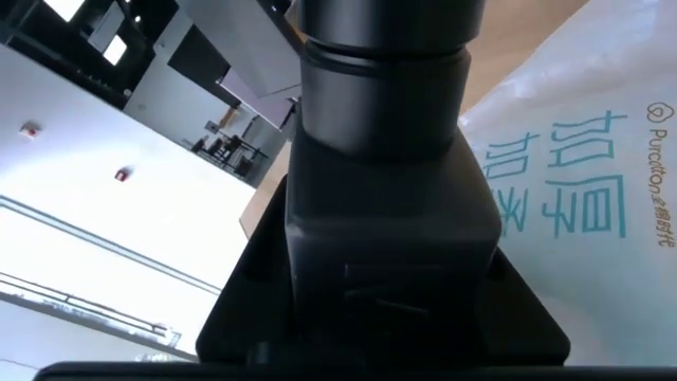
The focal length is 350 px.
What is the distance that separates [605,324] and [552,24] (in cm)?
29.0

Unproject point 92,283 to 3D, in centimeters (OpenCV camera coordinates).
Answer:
(-214.5, 76.8, 300.2)

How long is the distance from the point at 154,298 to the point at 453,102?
371.3 centimetres

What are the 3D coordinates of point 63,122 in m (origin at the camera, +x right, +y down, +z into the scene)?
(-2.271, -0.603, 2.835)

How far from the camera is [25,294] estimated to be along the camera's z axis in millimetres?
2809

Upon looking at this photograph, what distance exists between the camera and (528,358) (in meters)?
0.065

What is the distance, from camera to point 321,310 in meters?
0.069

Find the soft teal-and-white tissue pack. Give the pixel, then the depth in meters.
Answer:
(592, 201), 0.120 meters

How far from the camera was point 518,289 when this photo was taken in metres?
0.079

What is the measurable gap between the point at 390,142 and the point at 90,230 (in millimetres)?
3620

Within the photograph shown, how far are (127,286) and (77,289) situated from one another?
1.221 feet

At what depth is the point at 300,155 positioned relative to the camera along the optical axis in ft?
0.229

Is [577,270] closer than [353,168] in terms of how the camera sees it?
No

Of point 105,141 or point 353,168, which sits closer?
point 353,168

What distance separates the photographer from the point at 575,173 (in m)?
0.130

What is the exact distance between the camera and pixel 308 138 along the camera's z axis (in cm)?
7.3

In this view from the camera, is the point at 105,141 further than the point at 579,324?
Yes

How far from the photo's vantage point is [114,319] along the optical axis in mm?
3065

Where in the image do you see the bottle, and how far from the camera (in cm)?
(385, 213), 5.9 cm
